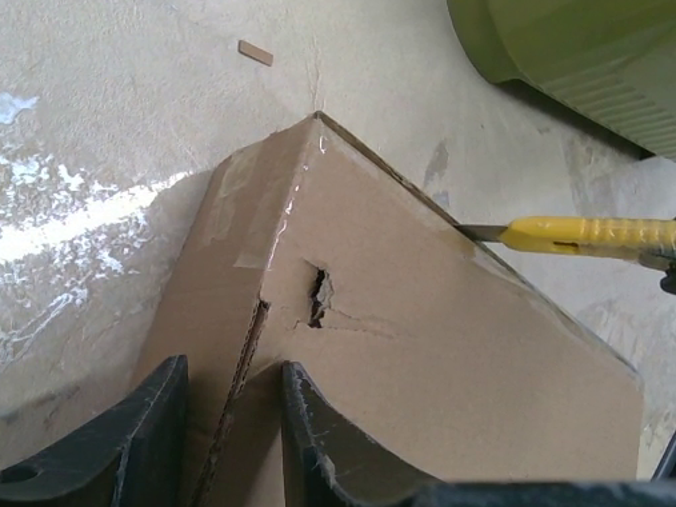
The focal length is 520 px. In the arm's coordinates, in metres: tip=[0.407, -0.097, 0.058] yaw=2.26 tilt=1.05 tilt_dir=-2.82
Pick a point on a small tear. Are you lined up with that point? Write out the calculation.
Small tear: at (319, 294)
Going straight down, the gripper lands at: (231, 370)
Gap right in the picture ~ 0.023 m
Gap up in the picture ~ 0.022 m
Picture right, in the arm's axes = (cos(yaw), sin(yaw)) = (cos(2.26), sin(2.26)) = (-0.636, 0.772)
Picture up, in the arm's axes = (-sin(yaw), cos(yaw)) = (-0.772, -0.636)
Move = gap right * picture right + gap up * picture up = 0.023 * (-0.636, 0.772) + 0.022 * (-0.772, -0.636) = (-0.032, 0.004) m
New position = tip + move = (0.407, -0.097) + (-0.032, 0.004) = (0.375, -0.093) m
Distance to move = sqrt((-0.032)**2 + 0.004**2) = 0.032 m
Lined up (within 0.02 m)? 0.032 >= 0.02, so no
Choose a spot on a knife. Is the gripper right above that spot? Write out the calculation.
Knife: at (592, 235)
Going straight down, the gripper lands at: (231, 370)
Gap right in the picture ~ 0.108 m
Gap up in the picture ~ 0.043 m
Picture right, in the arm's axes = (cos(yaw), sin(yaw)) = (cos(2.26), sin(2.26)) = (-0.636, 0.772)
Picture up, in the arm's axes = (-sin(yaw), cos(yaw)) = (-0.772, -0.636)
Move = gap right * picture right + gap up * picture up = 0.108 * (-0.636, 0.772) + 0.043 * (-0.772, -0.636) = (-0.102, 0.056) m
New position = tip + move = (0.407, -0.097) + (-0.102, 0.056) = (0.305, -0.041) m
Distance to move = sqrt((-0.102)**2 + 0.056**2) = 0.116 m
Lined up (within 0.02 m)? 0.116 >= 0.02, so no
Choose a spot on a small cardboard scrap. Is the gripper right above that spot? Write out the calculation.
Small cardboard scrap: at (255, 51)
Going straight down, the gripper lands at: (231, 370)
Gap right in the picture ~ 0.040 m
Gap up in the picture ~ 0.133 m
Picture right, in the arm's axes = (cos(yaw), sin(yaw)) = (cos(2.26), sin(2.26)) = (-0.636, 0.772)
Picture up, in the arm's axes = (-sin(yaw), cos(yaw)) = (-0.772, -0.636)
Move = gap right * picture right + gap up * picture up = 0.040 * (-0.636, 0.772) + 0.133 * (-0.772, -0.636) = (-0.128, -0.054) m
New position = tip + move = (0.407, -0.097) + (-0.128, -0.054) = (0.279, -0.151) m
Distance to move = sqrt((-0.128)**2 + (-0.054)**2) = 0.139 m
Lined up (within 0.02 m)? 0.139 >= 0.02, so no
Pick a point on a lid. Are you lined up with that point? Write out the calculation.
Lid: at (426, 374)
Going straight down, the gripper lands at: (231, 370)
Gap right in the picture ~ 0.071 m
Gap up in the picture ~ -0.003 m
Picture right, in the arm's axes = (cos(yaw), sin(yaw)) = (cos(2.26), sin(2.26)) = (-0.636, 0.772)
Picture up, in the arm's axes = (-sin(yaw), cos(yaw)) = (-0.772, -0.636)
Move = gap right * picture right + gap up * picture up = 0.071 * (-0.636, 0.772) + (-0.003) * (-0.772, -0.636) = (-0.043, 0.057) m
New position = tip + move = (0.407, -0.097) + (-0.043, 0.057) = (0.364, -0.040) m
Distance to move = sqrt((-0.043)**2 + 0.057**2) = 0.071 m
Lined up (within 0.02 m)? 0.071 >= 0.02, so no
